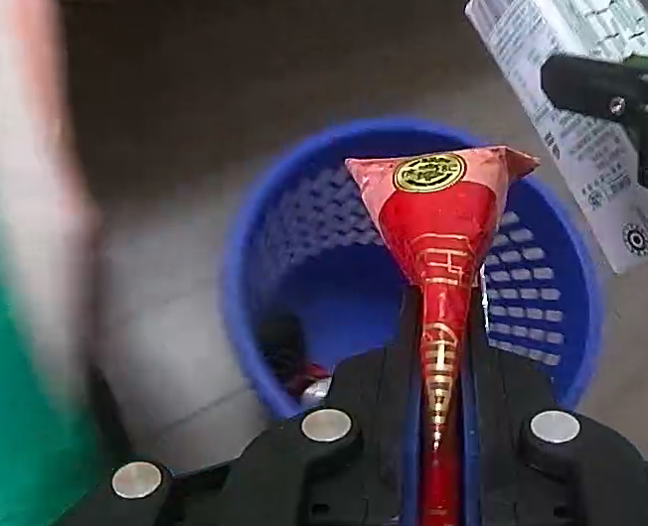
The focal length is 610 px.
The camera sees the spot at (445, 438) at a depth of 9.2 cm.
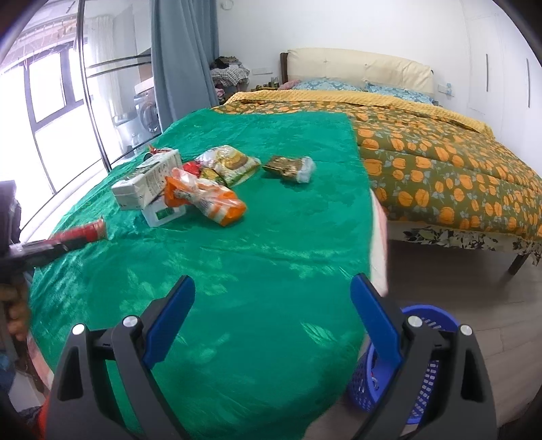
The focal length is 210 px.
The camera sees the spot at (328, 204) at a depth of 25.6 cm.
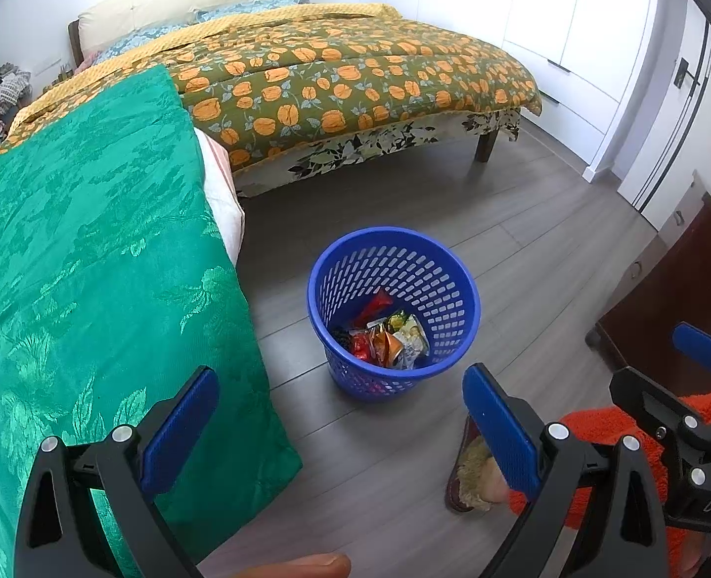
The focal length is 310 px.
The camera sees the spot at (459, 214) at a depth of 90.4 cm.
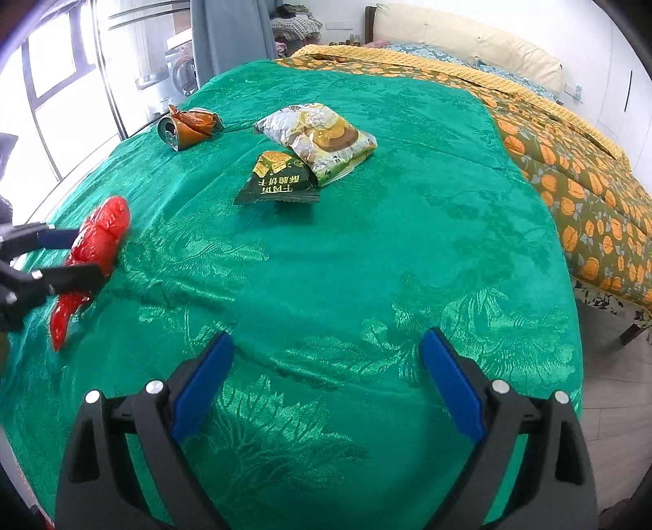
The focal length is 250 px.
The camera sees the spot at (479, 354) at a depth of 10.2 cm.
